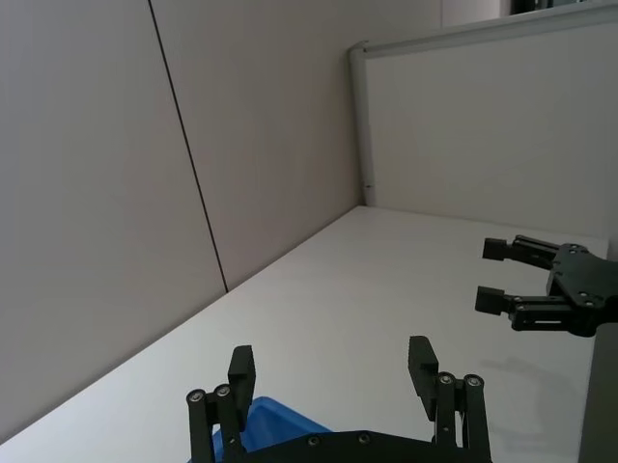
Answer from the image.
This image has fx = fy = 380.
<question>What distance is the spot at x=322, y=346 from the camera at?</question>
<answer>Somewhere near 48 centimeters.</answer>
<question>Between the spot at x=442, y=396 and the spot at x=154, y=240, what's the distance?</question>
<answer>About 45 centimeters apart.</answer>
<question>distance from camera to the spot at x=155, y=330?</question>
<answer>Depth: 53 centimeters.</answer>
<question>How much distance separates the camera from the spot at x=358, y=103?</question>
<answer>The depth is 79 centimeters.</answer>
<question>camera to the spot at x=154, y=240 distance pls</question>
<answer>51 centimeters or so.</answer>
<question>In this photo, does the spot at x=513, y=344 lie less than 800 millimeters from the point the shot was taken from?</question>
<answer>Yes</answer>
